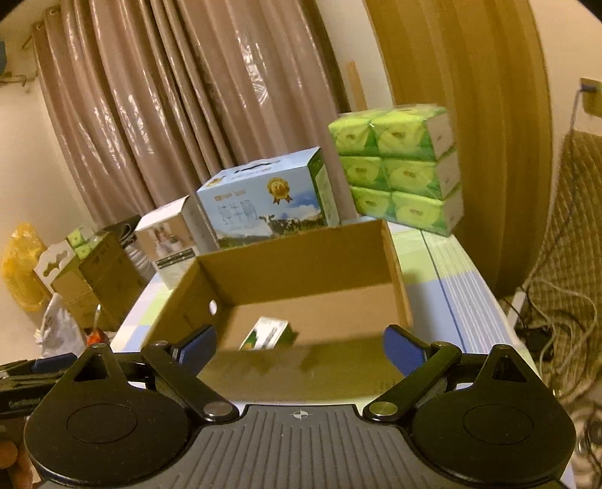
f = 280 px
Q1. Can you tell me whether pixel x=246, y=128 or pixel x=371, y=171 is closer to the camera?
A1. Pixel x=371, y=171

Q2. How far away from the viewer does pixel x=96, y=351 sit, in cm?
A2. Approximately 7.0 cm

Q3. Give the 3D distance separating pixel x=531, y=245 and pixel x=96, y=351. Measure in cm.
A3. Approximately 104.4 cm

Q4. Please report the distance between the lens and pixel x=531, y=245. Measure in cm.
A4. Approximately 69.6 cm

